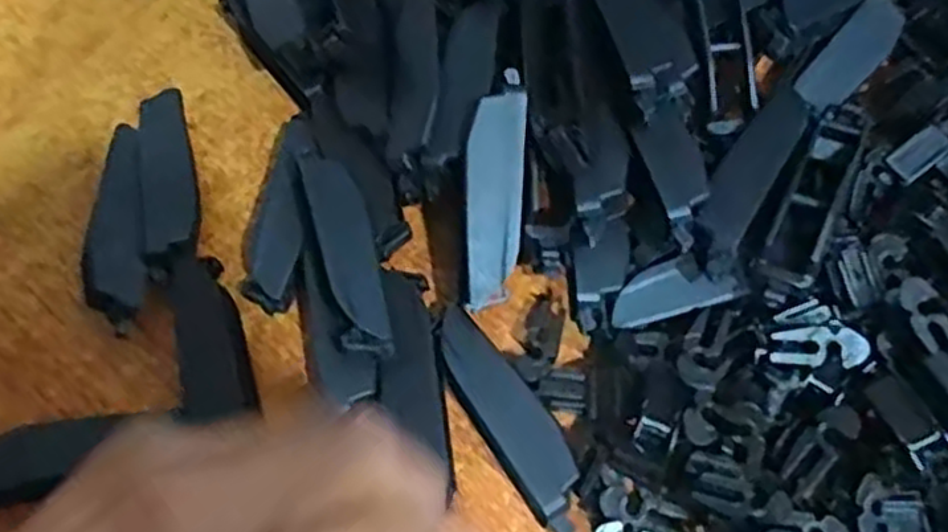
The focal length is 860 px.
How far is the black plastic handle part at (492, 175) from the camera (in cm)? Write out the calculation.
Endpoints: (506, 69), (498, 303)
Real span ≈ 7.3 cm
Span in pixels = √((506 − 498)² + (303 − 69)²) = 234 px
Distance = focal length × real span / span in pixels = 860 × 7.3 / 234 = 26.8 cm
